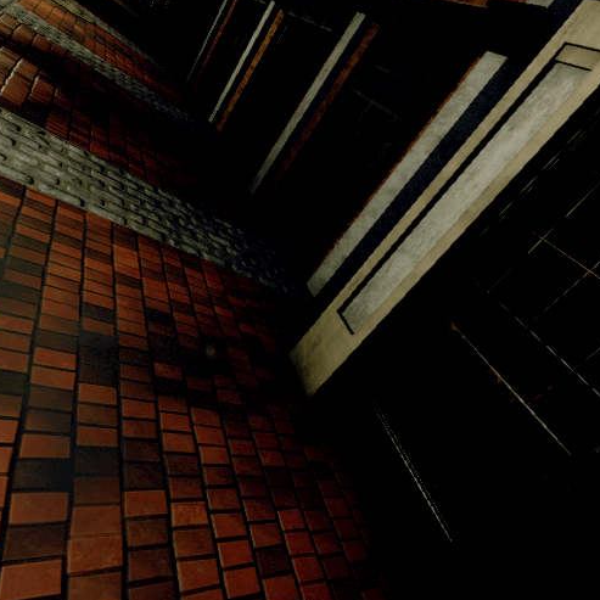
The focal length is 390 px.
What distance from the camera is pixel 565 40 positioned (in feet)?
7.77

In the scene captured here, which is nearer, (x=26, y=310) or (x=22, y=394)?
(x=22, y=394)

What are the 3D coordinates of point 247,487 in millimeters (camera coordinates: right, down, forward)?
(-282, 1020, 2030)

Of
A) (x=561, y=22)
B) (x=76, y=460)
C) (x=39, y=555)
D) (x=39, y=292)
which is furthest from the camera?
(x=561, y=22)

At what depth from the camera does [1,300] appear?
2.08 metres

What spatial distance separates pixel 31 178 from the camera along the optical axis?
3.12 meters

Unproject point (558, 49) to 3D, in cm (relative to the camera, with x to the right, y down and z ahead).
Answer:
(152, -146, 238)

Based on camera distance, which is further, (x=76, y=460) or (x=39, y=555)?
(x=76, y=460)

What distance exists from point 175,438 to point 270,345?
1.46m

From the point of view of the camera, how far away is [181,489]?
5.90 ft

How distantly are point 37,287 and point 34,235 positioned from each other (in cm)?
54

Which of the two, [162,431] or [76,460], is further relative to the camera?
[162,431]

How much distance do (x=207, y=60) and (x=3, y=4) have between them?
678 centimetres

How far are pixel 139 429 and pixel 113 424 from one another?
12 centimetres

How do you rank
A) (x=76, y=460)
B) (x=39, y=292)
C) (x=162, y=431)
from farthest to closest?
(x=39, y=292), (x=162, y=431), (x=76, y=460)

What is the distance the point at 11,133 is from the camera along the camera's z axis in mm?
3486

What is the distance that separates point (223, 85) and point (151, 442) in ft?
36.7

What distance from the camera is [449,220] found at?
8.69 ft

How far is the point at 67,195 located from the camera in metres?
3.24

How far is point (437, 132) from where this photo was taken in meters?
4.21

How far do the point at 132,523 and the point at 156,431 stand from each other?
50cm

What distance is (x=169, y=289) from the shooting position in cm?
311

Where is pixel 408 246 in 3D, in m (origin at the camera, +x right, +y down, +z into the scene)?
(0.79, -0.37, 2.85)
